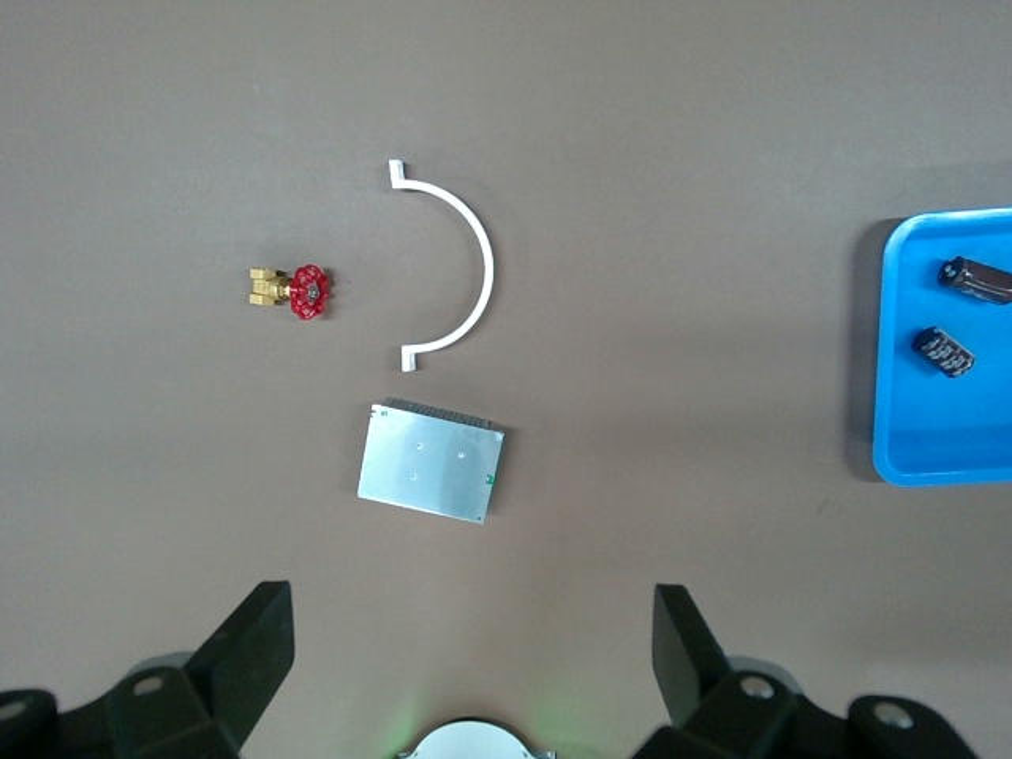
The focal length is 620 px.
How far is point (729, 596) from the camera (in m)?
0.667
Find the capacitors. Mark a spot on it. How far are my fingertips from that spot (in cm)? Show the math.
Where the fingertips would meet: pixel (472, 618), depth ≈ 16.4 cm
Capacitors: pixel (946, 353), depth ≈ 57.3 cm
Ahead = object depth - fingertip depth = 57.3 - 16.4 = 40.9 cm
Right of the fingertips ≈ 42.1 cm
Down from the fingertips ≈ -9.3 cm
Total distance = √(ahead² + right² + down²) = √(40.9² + 42.1² + (-9.3)²) = 59.4 cm
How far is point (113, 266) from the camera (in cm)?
60.9
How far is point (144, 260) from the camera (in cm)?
60.7
